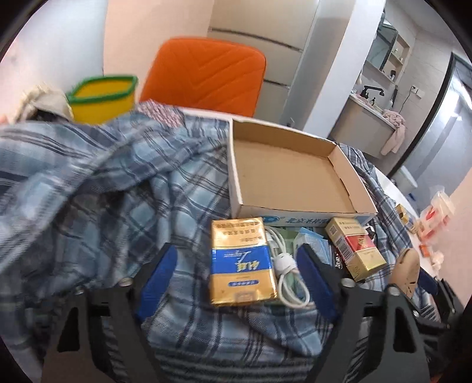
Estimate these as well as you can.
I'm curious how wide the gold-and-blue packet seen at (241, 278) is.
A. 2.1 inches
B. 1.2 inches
A
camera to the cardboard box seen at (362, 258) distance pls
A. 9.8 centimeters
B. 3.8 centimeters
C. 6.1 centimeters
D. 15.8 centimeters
D
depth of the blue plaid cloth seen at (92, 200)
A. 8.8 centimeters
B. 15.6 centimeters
B
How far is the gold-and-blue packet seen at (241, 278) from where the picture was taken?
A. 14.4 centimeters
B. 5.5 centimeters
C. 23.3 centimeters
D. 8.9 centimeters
A
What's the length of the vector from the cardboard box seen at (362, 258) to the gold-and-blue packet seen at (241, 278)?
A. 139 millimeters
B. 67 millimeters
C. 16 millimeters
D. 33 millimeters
A
